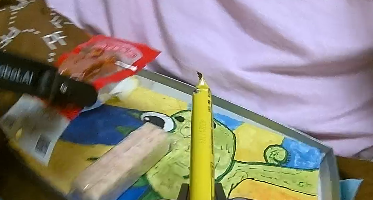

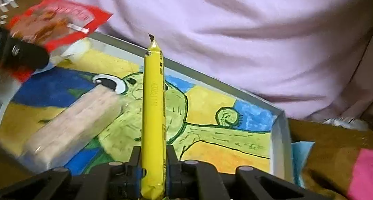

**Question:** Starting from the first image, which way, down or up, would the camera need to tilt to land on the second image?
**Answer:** down

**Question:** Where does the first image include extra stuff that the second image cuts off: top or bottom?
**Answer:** top

